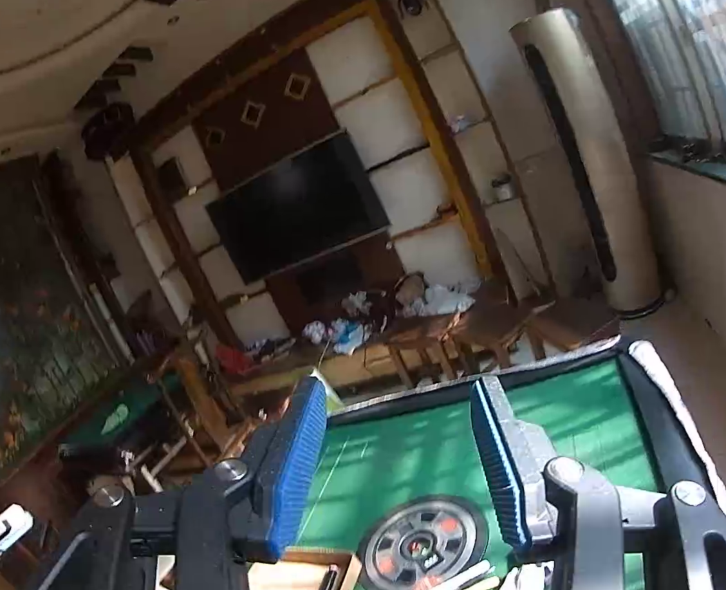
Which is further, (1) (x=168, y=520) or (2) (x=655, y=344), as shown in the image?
(2) (x=655, y=344)

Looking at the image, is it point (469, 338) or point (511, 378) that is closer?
point (511, 378)

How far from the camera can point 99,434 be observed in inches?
76.39

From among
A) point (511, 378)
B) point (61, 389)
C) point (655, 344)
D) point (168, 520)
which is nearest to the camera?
point (168, 520)

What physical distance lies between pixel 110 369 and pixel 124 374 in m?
0.155

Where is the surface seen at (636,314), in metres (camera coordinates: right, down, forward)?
(1.516, 0.125, 2.018)

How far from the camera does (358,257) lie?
9.585ft

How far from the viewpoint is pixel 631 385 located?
2.226 ft

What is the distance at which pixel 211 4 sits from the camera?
8.136 feet

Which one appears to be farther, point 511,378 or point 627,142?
point 627,142

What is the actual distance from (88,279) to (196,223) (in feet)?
4.210

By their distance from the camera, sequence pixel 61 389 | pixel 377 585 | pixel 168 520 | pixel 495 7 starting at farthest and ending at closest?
pixel 61 389 → pixel 495 7 → pixel 377 585 → pixel 168 520

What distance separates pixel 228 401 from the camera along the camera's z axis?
2061 mm

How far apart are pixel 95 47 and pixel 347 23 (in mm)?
1787

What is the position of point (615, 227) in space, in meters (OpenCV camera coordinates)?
(1.326, -0.349, 1.936)

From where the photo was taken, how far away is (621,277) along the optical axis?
2.034 metres

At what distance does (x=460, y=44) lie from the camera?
6.830ft

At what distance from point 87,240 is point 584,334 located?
4.051 meters

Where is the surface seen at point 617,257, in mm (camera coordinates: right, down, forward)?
(1367, -191, 1997)

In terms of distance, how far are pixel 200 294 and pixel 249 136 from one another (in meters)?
1.360

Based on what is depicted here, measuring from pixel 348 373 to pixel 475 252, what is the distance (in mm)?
1119

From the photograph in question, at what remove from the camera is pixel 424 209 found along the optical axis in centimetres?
267.6

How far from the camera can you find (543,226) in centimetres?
233.1
